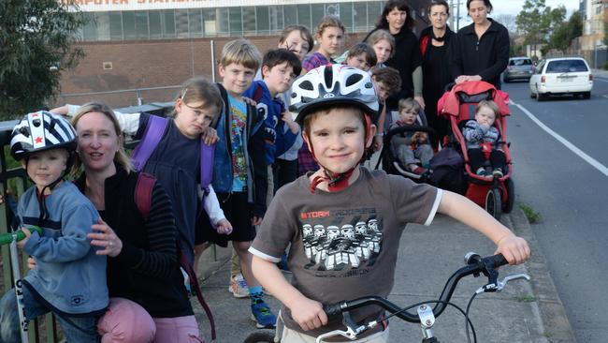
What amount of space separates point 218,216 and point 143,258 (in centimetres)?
134

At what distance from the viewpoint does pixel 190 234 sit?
13.4ft

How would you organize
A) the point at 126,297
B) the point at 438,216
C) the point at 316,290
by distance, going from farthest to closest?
the point at 438,216
the point at 126,297
the point at 316,290

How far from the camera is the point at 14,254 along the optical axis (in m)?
3.45

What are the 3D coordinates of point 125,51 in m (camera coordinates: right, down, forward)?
(-12.34, -8.33, 51.91)

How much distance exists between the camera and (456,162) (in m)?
8.28

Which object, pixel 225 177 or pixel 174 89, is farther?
pixel 174 89

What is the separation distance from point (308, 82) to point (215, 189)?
221cm

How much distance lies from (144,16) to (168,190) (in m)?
49.4

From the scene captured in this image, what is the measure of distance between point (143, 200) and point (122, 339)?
613mm

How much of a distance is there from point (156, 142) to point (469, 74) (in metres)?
5.75

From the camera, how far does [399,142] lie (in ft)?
28.5

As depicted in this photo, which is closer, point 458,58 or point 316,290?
point 316,290

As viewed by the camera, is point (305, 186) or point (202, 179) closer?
point (305, 186)

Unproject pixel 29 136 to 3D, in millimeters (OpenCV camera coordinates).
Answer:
(-1134, -145, 3096)

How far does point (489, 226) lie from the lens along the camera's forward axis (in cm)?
273

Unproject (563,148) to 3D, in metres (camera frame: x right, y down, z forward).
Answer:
(5.37, -0.47, 15.49)

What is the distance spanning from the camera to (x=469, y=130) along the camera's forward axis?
8414 mm

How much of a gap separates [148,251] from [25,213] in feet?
1.77

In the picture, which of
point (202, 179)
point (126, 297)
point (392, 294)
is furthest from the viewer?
point (392, 294)

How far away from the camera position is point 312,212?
2877 millimetres

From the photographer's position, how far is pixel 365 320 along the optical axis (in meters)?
2.92

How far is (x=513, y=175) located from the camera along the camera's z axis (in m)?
12.3
